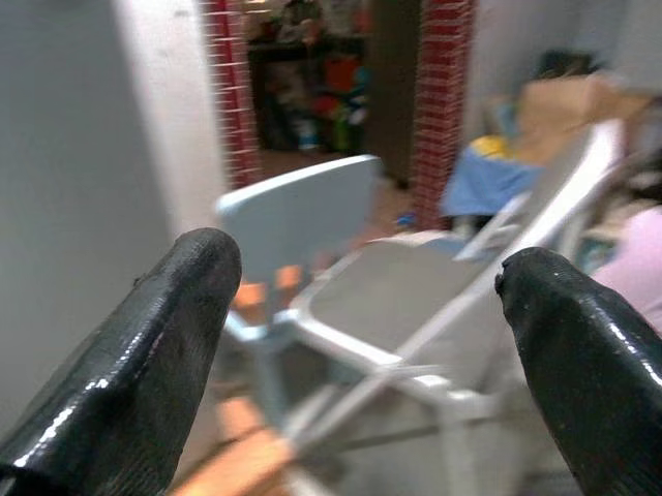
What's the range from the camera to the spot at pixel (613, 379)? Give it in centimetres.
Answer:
6.4 centimetres.
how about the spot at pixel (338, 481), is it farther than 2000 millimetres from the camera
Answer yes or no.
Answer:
No.
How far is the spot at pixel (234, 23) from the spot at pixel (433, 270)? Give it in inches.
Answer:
28.1 inches.
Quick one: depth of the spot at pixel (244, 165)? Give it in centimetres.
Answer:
108.4 centimetres.
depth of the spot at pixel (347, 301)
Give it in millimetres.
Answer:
787 millimetres.
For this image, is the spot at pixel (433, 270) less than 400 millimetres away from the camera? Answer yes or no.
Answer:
No.
